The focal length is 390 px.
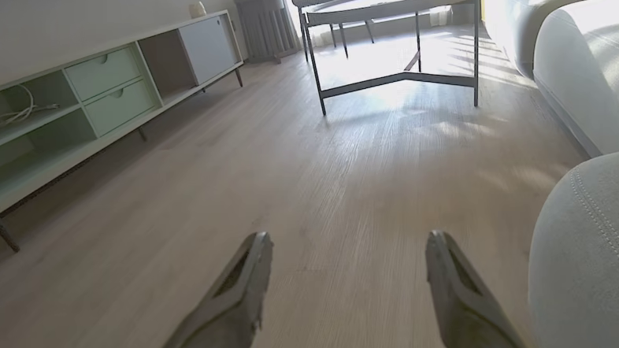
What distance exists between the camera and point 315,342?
0.716 meters

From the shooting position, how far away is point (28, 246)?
137.1 cm

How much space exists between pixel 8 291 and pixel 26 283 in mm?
49

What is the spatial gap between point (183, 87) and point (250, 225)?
53.69 inches

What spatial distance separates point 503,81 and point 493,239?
1100 mm

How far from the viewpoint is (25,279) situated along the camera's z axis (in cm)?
118.6

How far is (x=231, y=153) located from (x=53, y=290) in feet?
2.623

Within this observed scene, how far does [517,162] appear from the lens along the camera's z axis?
3.485 feet

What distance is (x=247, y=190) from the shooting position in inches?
52.97

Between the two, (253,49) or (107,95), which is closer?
(107,95)

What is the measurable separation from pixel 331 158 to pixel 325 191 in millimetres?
231

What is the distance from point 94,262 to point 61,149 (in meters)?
0.684

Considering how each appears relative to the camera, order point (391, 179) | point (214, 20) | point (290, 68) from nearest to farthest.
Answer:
point (391, 179) → point (214, 20) → point (290, 68)

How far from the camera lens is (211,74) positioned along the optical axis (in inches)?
93.02

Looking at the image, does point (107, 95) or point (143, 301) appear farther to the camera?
point (107, 95)

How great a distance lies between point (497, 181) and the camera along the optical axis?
1.012 m

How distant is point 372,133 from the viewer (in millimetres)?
1507

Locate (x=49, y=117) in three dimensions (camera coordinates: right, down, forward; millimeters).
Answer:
(-949, -206, 1507)

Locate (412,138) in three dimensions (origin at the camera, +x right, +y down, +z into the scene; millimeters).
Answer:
(373, -127, 1380)

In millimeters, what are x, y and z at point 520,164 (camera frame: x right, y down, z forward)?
(599, -26, 1050)

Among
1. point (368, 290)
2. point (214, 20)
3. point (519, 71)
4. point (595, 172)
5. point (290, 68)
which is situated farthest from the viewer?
point (290, 68)

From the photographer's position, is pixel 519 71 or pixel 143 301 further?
pixel 519 71

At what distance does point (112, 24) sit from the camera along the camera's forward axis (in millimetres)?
2303
